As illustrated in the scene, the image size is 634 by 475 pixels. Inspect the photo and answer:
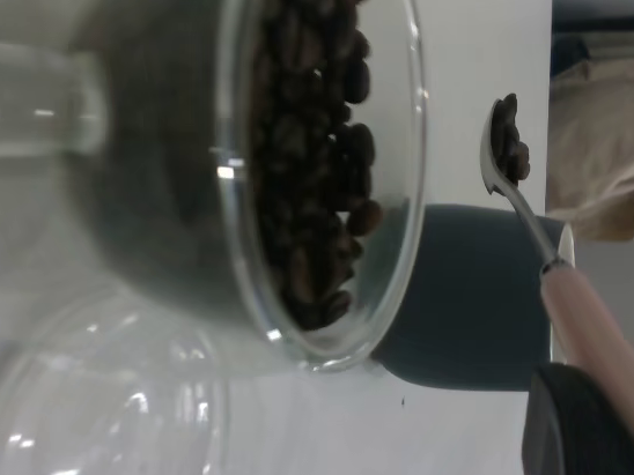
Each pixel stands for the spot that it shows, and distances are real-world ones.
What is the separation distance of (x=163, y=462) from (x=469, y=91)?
0.354 meters

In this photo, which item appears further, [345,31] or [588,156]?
[588,156]

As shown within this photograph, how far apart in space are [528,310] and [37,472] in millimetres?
199

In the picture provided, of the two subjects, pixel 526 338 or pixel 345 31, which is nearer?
pixel 345 31

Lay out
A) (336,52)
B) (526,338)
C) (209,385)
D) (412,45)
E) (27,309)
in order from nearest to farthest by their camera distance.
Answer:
(336,52), (27,309), (209,385), (526,338), (412,45)

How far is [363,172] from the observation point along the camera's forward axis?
0.153 m

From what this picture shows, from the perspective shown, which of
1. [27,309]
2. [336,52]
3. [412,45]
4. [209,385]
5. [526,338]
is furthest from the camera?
[412,45]

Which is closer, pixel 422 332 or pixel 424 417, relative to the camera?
pixel 422 332

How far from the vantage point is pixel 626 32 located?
0.983 meters

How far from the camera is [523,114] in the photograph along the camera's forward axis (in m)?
0.655

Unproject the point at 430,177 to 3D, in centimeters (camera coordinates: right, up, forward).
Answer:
(6.8, 3.6, 42.1)

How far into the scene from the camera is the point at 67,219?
173mm

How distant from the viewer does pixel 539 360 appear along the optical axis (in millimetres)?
293

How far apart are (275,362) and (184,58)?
183mm

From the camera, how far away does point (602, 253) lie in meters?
1.526

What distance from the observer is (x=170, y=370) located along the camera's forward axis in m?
0.210

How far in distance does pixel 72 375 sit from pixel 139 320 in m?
0.025

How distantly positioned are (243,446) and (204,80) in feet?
0.592

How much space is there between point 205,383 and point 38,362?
6.9cm

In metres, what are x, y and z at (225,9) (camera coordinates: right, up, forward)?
(-0.013, 0.032, 0.101)

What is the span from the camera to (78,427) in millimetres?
180

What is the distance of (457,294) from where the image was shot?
30.5cm

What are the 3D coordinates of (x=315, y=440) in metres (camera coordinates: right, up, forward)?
(-0.001, -0.087, 0.301)
